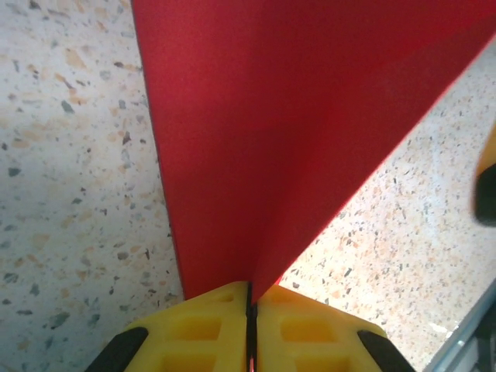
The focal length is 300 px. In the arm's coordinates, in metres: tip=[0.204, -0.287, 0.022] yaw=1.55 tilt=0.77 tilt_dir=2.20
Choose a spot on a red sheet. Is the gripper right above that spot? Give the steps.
Red sheet: at (281, 100)
Going straight down, the gripper lands at: (229, 284)
Gap right in the picture: about 0.014 m
Gap up in the picture: about 0.062 m
Picture right, in the arm's axes = (cos(yaw), sin(yaw)) = (cos(1.55), sin(1.55)) = (0.021, 1.000)
Picture up, in the arm's axes = (-sin(yaw), cos(yaw)) = (-1.000, 0.021)
Move = gap right * picture right + gap up * picture up = 0.014 * (0.021, 1.000) + 0.062 * (-1.000, 0.021) = (-0.062, 0.015) m
New position = tip + move = (0.204, -0.287) + (-0.062, 0.015) = (0.142, -0.272) m
Length of the move = sqrt((-0.062)^2 + 0.015^2) = 0.064 m
Lined up (within 0.02 m)? 0.064 >= 0.02, so no
